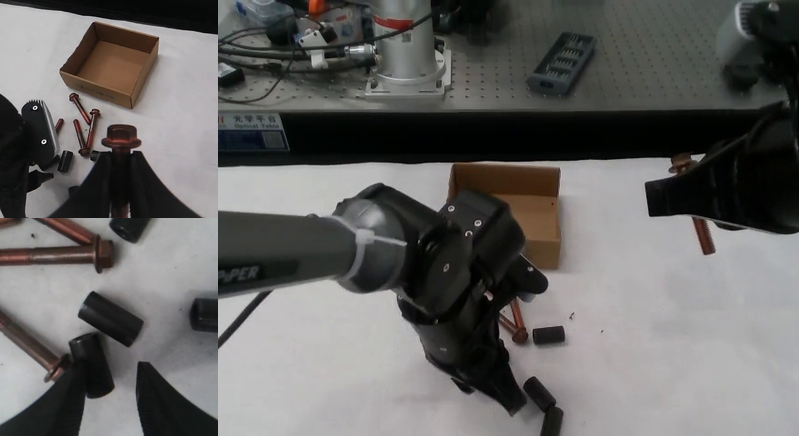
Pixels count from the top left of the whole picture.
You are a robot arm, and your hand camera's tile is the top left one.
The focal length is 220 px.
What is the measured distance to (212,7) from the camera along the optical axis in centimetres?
48.4

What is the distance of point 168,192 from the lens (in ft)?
0.245

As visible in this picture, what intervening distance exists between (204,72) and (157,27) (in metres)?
0.156

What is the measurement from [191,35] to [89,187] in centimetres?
49.3

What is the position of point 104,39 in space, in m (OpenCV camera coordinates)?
(-0.010, -0.158, 0.501)

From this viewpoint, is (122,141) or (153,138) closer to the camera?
(122,141)

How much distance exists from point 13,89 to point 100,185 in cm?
45.1

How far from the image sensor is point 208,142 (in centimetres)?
38.0

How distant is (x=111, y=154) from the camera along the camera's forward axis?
0.336 ft

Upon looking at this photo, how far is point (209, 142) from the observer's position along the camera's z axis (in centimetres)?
37.9

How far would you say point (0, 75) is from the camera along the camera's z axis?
49.9cm

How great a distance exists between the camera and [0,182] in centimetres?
22.7

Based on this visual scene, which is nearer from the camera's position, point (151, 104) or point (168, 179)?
point (168, 179)

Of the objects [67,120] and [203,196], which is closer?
[203,196]

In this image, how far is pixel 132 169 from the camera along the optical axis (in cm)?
8.9

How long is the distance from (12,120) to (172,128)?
0.913 ft

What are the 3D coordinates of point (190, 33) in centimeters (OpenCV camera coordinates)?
(18.6, -17.1, 49.2)

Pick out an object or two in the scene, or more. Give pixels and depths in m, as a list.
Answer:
- brown cardboard box (95, 91): 0.418 m
- copper bolt (121, 136): 0.107 m
